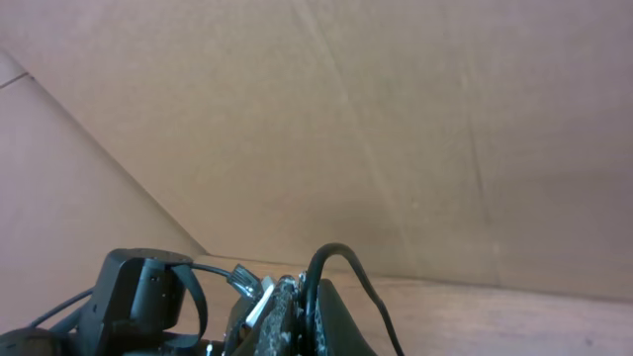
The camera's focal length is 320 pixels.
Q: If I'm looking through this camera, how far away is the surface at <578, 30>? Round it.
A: Roughly 27 centimetres.
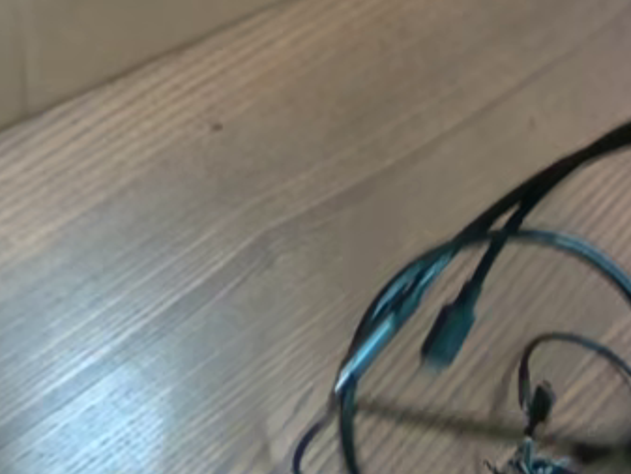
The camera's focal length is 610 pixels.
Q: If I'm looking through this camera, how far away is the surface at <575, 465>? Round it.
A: Roughly 46 centimetres.
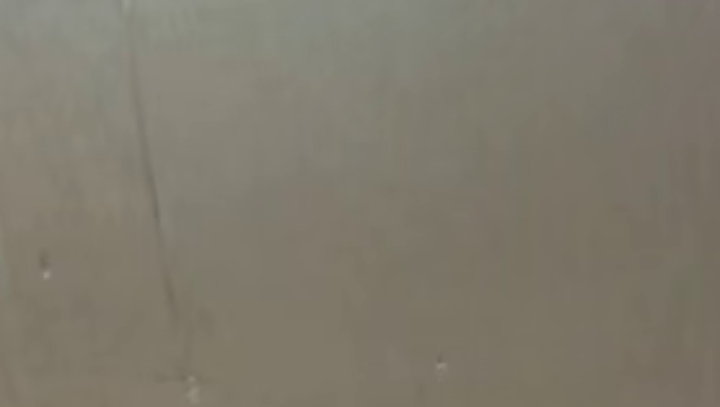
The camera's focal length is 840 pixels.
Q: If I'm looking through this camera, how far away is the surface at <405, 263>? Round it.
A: Roughly 62 centimetres.
